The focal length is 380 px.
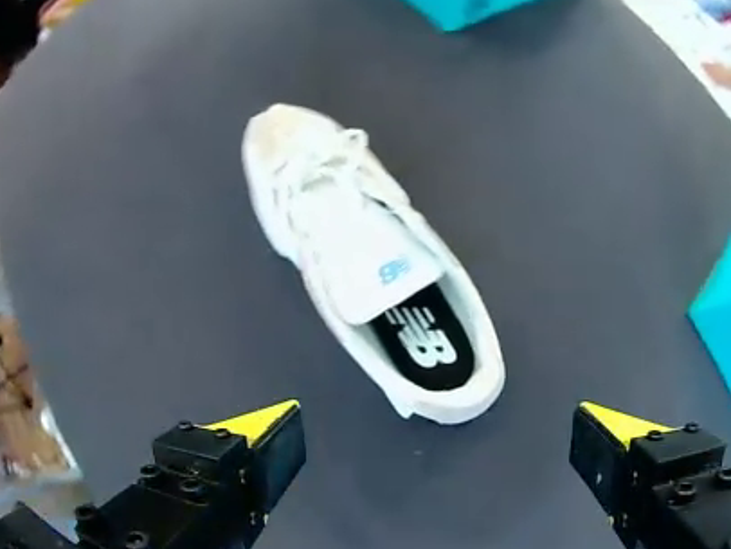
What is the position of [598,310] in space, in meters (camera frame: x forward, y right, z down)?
(0.306, 0.217, 0.035)

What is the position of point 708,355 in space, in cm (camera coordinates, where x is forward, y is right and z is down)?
(28.9, 37.8, 9.6)

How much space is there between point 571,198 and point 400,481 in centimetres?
31.0

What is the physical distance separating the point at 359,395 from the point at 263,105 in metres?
0.293

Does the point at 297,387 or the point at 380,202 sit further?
the point at 297,387

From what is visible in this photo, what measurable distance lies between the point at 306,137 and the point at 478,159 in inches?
6.55

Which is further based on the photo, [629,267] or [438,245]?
[629,267]

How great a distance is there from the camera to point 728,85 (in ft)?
1.975

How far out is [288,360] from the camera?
12.36 inches

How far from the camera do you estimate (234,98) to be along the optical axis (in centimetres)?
35.7

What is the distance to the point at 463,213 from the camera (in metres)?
0.327

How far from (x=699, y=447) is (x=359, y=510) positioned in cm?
30.5

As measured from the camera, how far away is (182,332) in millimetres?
322

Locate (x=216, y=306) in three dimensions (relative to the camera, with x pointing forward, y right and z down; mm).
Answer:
(324, -135, 29)

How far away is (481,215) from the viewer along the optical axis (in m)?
0.326

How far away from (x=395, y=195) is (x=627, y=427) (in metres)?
0.199

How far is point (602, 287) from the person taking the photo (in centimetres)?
31.0

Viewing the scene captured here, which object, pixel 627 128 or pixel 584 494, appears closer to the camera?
pixel 584 494

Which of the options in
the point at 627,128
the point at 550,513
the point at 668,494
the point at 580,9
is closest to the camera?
the point at 668,494

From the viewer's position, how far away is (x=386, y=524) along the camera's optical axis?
11.29 inches

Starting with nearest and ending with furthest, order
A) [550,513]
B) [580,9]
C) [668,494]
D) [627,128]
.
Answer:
[668,494]
[550,513]
[627,128]
[580,9]

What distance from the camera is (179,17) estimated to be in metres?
0.389

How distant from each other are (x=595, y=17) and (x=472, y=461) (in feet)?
1.888
